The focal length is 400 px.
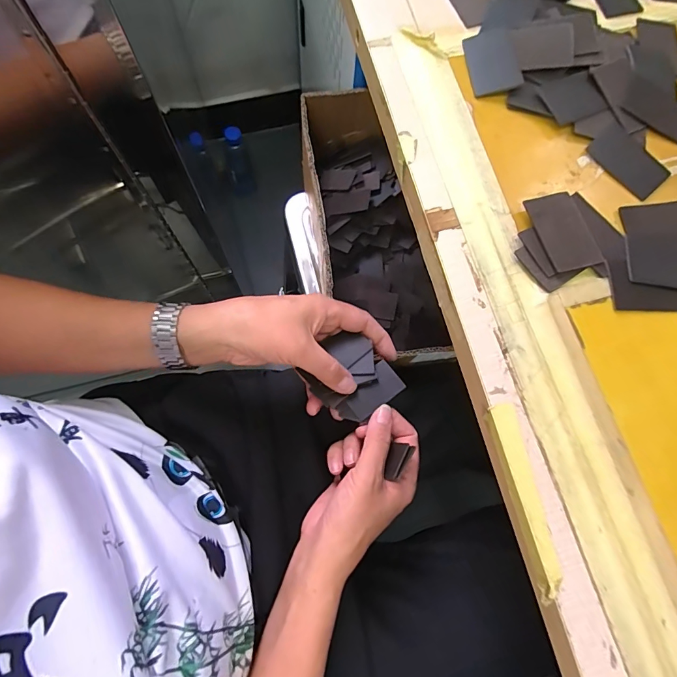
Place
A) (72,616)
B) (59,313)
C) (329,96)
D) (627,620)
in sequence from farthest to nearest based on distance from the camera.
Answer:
(329,96) → (59,313) → (627,620) → (72,616)

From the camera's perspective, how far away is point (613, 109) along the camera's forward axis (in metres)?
0.300

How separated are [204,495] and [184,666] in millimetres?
105

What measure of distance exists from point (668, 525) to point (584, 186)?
22.1 centimetres

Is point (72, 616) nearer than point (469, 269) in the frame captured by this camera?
Yes

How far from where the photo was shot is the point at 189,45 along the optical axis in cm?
95.2

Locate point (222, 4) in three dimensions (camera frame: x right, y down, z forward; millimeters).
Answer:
(-255, -730, 886)

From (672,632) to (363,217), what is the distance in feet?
1.587

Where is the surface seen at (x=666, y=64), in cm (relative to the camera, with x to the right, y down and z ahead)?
(25.8, -21.6, 32.0)

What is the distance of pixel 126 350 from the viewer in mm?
341

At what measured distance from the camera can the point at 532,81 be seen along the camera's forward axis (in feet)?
0.994

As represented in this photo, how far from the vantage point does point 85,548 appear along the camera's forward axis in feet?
0.661

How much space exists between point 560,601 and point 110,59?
0.592 m

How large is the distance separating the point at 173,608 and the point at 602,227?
0.362m

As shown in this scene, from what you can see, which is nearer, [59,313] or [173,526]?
[173,526]

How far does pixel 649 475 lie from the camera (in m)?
0.231

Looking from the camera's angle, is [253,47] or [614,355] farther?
[253,47]

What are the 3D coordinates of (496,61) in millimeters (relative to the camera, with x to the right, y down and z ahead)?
(120, -211, 308)

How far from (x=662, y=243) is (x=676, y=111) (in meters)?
0.119

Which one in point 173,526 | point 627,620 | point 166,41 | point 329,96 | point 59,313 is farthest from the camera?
point 166,41

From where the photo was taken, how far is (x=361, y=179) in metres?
0.555

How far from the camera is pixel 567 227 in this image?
10.56 inches

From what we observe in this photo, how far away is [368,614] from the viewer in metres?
0.371
